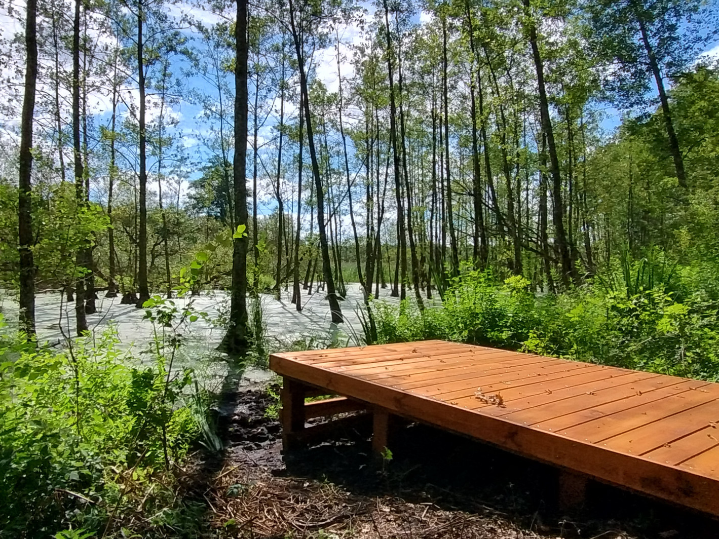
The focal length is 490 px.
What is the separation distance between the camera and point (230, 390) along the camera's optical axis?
429 centimetres

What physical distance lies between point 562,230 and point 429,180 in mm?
14376

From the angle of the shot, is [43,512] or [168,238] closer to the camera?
[43,512]

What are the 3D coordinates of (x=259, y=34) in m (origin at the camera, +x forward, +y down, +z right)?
(13.51, -6.54, -2.83)

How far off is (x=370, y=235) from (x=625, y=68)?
8.69 meters

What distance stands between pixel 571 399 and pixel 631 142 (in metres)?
18.0

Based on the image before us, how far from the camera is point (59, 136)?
356 inches

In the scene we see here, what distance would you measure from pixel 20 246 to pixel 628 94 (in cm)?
1457

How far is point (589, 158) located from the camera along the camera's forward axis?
21.8m

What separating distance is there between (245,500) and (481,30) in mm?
9896

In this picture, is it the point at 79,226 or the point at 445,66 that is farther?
the point at 445,66

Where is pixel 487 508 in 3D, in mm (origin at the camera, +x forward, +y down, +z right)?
(2042, 953, 498)

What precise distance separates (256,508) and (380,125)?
17934 mm

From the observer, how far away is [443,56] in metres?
12.5

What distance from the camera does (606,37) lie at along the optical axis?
42.8 feet

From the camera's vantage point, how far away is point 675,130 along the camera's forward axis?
49.1ft

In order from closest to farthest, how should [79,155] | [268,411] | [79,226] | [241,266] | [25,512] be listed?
1. [25,512]
2. [268,411]
3. [79,226]
4. [241,266]
5. [79,155]

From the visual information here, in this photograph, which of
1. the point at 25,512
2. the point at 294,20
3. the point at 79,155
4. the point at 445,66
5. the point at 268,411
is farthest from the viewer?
the point at 445,66

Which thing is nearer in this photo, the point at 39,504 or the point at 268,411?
the point at 39,504

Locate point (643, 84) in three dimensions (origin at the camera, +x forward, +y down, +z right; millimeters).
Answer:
(13675, -4759, 7183)

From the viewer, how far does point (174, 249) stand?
73.5ft

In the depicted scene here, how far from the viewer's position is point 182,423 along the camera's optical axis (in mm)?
2617

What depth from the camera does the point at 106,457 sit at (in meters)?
1.93
